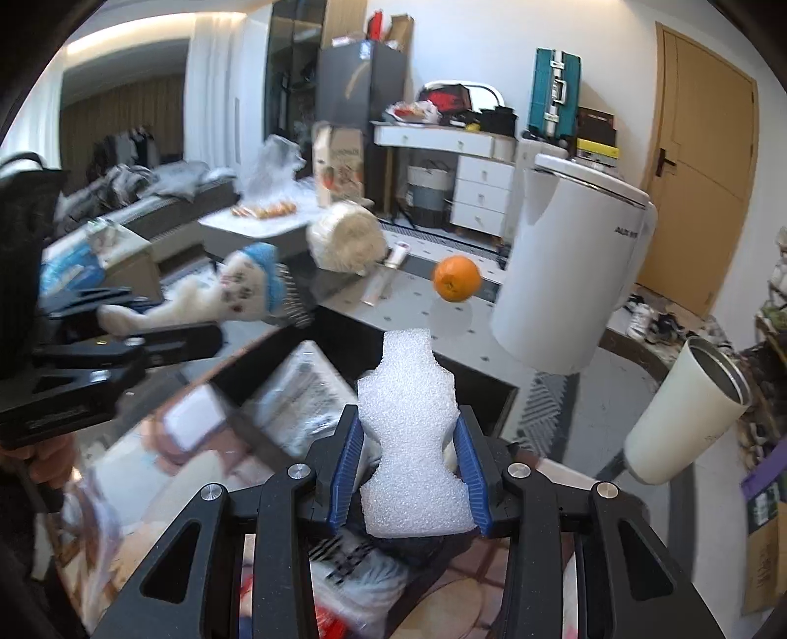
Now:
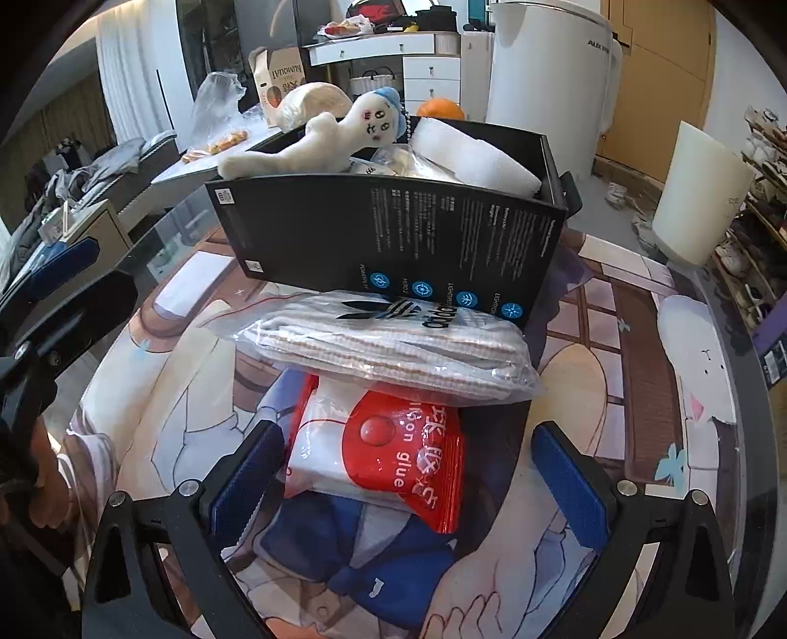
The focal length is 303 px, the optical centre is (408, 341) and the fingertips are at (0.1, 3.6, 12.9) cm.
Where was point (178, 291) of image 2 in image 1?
[185, 418]
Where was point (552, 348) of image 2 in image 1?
[444, 580]
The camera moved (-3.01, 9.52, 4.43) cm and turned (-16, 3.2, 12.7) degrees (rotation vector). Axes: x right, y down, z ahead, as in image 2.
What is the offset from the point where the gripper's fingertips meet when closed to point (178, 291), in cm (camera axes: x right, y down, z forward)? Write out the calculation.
Same point in image 1: (185, 418)
Lens distortion: too large to triangulate
Depth ≈ 17.8 cm
Right of the camera ≈ -17.5 cm
Down from the camera ≈ -3.8 cm
From the fingertips = (right, down, depth) - fingertips = (-17.5, -3.8, 17.8) - (0.1, 3.6, 12.9) = (-17.6, -7.4, 4.9) cm
If I closed now, would that point be between the fingertips? no
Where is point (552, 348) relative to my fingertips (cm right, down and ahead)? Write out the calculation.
Same point in image 1: (444, 580)
Lens distortion: too large to triangulate
Depth ≈ 14.1 cm
Right of the camera ≈ 7.3 cm
Down from the camera ≈ 0.4 cm
From the fingertips = (right, down, depth) - fingertips = (7.3, 0.4, 14.1) - (0.1, 3.6, 12.9) = (7.2, -3.2, 1.2) cm
If I closed now, would that point be between the fingertips? no
